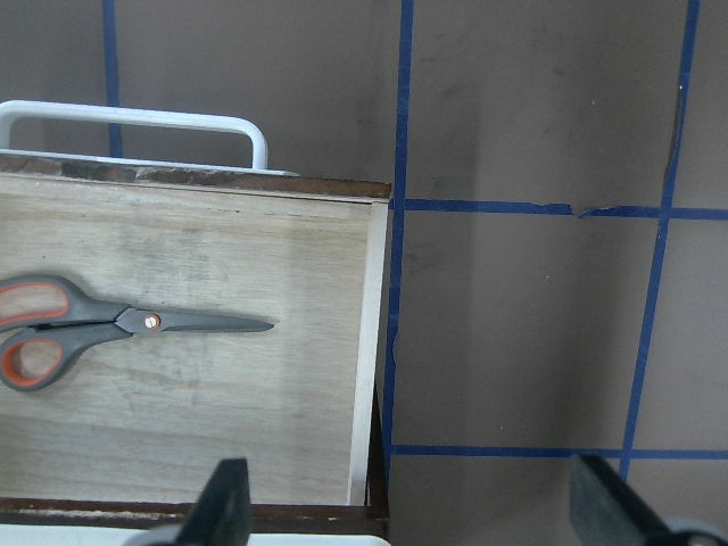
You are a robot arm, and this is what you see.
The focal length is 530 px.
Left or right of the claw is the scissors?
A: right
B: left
B
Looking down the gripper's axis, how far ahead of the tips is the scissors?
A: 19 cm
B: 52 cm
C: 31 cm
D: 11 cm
A
